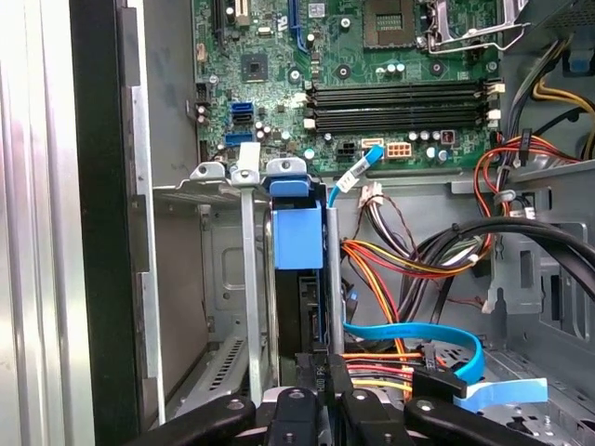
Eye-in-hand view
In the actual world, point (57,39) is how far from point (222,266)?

0.247 m

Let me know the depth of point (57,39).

0.319 m

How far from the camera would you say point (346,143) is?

0.288 m

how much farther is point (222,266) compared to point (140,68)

0.167 m

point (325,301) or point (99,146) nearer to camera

point (99,146)

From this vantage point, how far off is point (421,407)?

0.100 m

